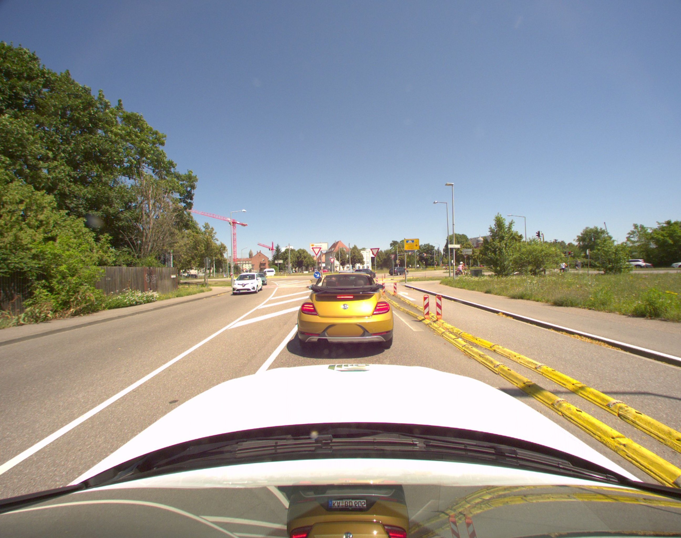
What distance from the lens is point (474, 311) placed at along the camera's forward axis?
8.84 m

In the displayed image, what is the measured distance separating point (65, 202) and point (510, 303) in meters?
23.6

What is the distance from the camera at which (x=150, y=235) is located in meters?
17.3

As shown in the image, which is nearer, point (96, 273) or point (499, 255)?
point (96, 273)

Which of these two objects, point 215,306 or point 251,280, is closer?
point 215,306

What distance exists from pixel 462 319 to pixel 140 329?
9539 millimetres

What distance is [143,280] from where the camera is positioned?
15.0m

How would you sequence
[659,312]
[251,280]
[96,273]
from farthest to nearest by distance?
[251,280] > [96,273] > [659,312]

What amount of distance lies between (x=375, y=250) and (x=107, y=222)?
19.1 m

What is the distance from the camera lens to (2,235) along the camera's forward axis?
10289 mm

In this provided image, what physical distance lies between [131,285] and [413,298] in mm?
15366

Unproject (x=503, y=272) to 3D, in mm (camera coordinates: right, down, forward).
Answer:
(15007, 434, 24170)

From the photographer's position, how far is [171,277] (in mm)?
17831

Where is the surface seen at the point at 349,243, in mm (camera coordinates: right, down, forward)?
(1387, -7168, 76590)

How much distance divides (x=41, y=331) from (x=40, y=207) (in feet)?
25.6

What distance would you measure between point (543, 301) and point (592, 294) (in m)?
1.35

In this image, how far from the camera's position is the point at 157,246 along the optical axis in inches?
698

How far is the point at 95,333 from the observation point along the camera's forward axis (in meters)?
7.27

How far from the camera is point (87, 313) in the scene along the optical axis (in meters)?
10.7

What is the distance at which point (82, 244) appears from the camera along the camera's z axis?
35.7ft

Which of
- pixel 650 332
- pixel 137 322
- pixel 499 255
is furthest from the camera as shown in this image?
pixel 499 255

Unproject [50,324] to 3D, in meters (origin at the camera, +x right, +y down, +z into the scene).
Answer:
(-9.79, 1.87, 8.46)

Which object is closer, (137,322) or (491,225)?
(137,322)
